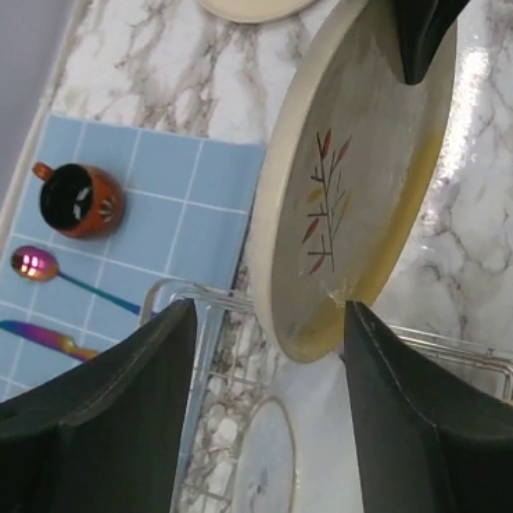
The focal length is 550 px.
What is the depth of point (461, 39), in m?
0.518
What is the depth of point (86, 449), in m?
0.070
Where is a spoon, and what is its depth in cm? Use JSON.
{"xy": [33, 262], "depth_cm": 61.4}
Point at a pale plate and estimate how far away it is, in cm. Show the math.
Position in the image: (354, 147)
Opposite edges: (284, 351), (395, 29)
Size in pixels = sqrt((395 - 284)**2 + (351 - 29)**2) = 341 px
Actual size ~ 15.4 cm
Depth = focal length * actual size / size in pixels = 550 * 15.4 / 341 = 24.8 cm
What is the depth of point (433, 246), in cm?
49.6
